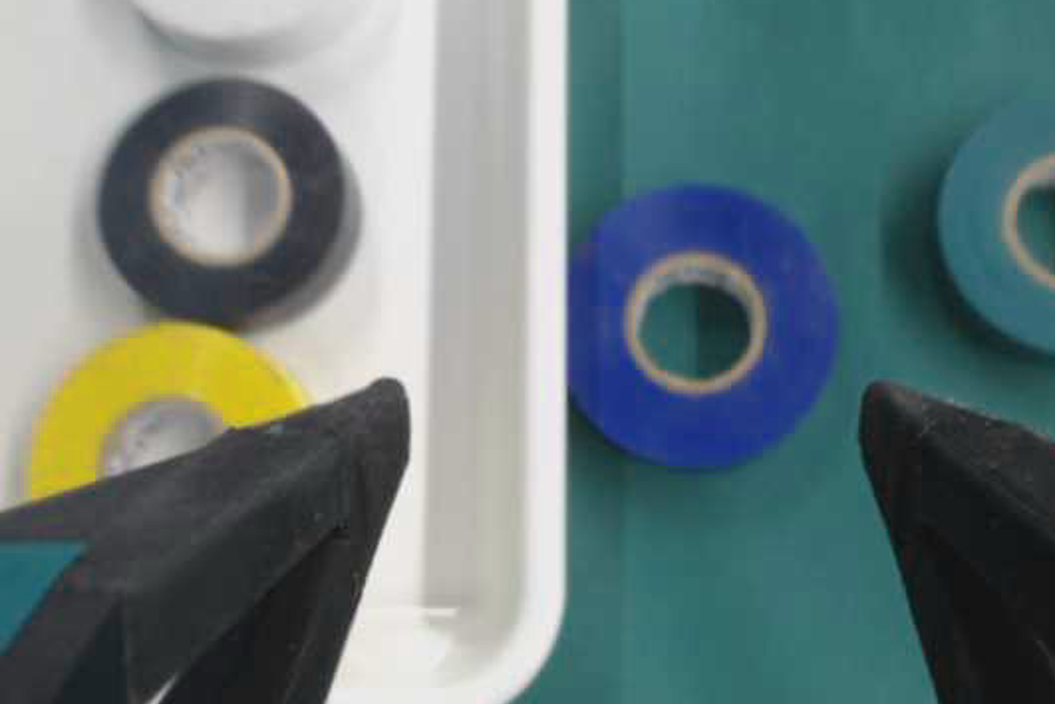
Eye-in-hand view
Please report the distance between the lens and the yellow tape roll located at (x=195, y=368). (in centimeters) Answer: 33 centimeters
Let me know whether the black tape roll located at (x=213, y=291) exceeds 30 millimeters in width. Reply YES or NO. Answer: YES
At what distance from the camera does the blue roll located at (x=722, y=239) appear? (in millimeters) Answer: 334 millimeters
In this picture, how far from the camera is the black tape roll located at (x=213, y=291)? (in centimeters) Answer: 33 centimeters
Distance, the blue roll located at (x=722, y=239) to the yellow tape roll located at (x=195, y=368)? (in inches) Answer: 6 inches
